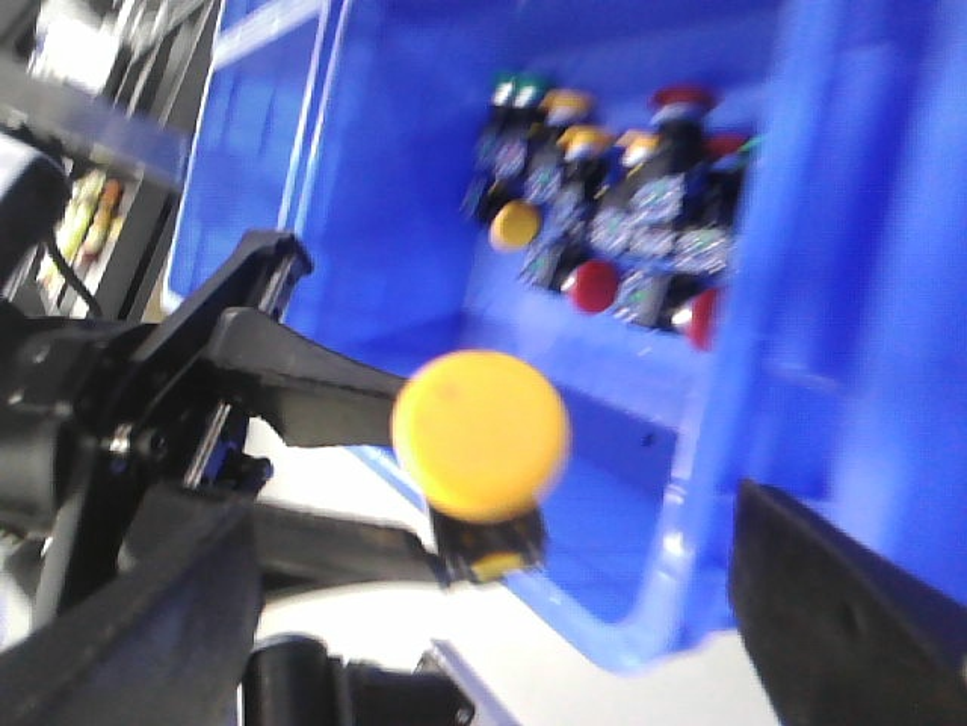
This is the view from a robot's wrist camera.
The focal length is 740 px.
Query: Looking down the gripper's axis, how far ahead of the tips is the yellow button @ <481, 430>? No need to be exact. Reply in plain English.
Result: Along the gripper's pointing direction, the yellow button @ <481, 430> lies ahead of the fingertips by 3 cm.
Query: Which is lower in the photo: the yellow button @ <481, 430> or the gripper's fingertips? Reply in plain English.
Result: In the photo, the gripper's fingertips appear lower than the yellow button @ <481, 430>.
